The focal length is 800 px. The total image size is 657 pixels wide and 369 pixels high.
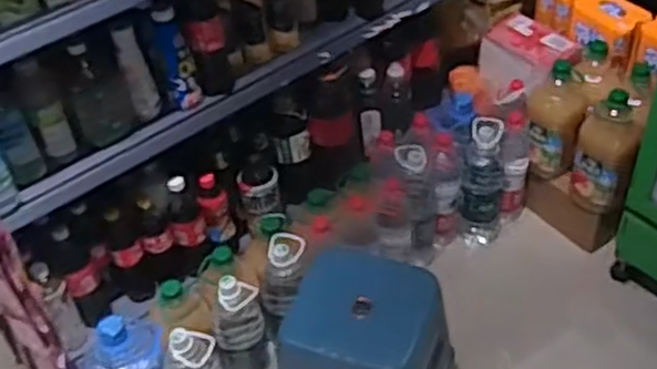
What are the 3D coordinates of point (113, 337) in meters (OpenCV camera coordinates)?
(-0.384, 0.274, 1.443)

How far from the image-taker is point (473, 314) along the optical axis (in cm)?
188.2

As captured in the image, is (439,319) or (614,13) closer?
(439,319)

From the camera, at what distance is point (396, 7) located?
1719 mm

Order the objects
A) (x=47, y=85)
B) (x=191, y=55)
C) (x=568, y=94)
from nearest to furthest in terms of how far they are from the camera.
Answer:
(x=47, y=85) < (x=191, y=55) < (x=568, y=94)

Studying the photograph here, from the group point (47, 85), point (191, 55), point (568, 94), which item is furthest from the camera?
point (568, 94)

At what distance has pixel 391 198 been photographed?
168.2 centimetres

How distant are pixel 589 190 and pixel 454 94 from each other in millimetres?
433

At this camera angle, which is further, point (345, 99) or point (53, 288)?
point (345, 99)

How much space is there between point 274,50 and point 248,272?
1.466ft

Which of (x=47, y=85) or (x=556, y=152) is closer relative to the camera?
(x=47, y=85)

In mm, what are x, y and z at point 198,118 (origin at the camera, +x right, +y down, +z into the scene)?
(-251, -129, 1565)

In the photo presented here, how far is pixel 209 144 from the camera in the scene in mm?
1618

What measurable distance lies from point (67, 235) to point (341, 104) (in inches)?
24.85

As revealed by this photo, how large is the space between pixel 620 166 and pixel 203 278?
2.927ft

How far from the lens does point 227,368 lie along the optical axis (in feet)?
5.210

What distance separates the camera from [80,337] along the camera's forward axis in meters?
1.572

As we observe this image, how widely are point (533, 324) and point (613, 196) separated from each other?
35.1 cm

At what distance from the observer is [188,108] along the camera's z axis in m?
1.528

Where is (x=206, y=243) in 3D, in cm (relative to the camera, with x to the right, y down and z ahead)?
(-25.0, 12.1, 165.6)

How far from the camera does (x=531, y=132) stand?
181.4 centimetres

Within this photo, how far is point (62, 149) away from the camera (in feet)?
4.594

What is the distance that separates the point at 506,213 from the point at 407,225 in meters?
0.322
